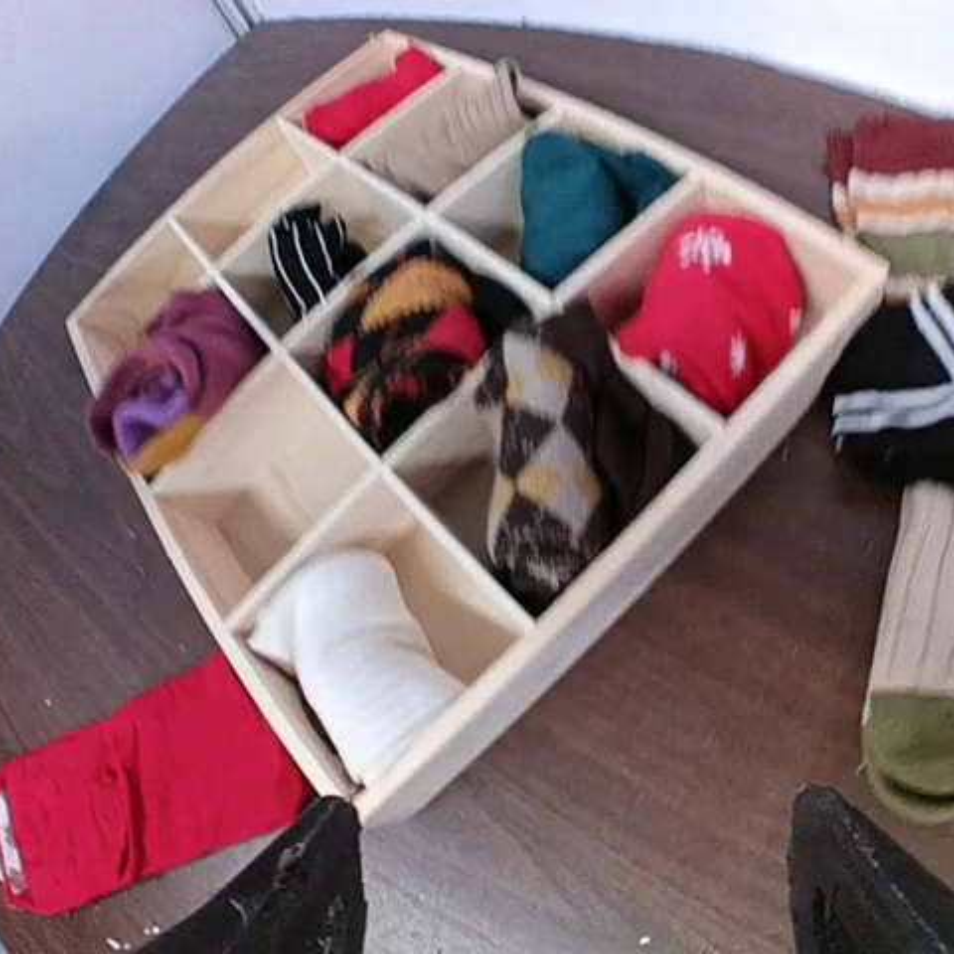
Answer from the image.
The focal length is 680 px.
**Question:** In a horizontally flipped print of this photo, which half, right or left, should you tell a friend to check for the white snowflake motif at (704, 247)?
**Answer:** Left.

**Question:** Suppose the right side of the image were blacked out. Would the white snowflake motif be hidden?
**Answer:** Yes.

